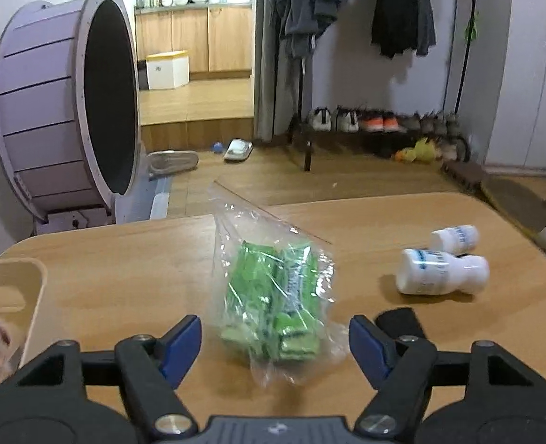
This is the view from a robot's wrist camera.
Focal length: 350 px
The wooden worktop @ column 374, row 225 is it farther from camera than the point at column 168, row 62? No
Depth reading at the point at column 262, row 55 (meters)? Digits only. 1.72
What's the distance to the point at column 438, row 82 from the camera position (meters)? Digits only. 1.97
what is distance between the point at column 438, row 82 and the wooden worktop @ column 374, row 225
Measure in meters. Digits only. 2.10
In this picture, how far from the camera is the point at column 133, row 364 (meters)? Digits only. 0.08
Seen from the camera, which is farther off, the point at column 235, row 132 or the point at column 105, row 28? point at column 235, row 132
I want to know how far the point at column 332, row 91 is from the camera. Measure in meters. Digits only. 1.93
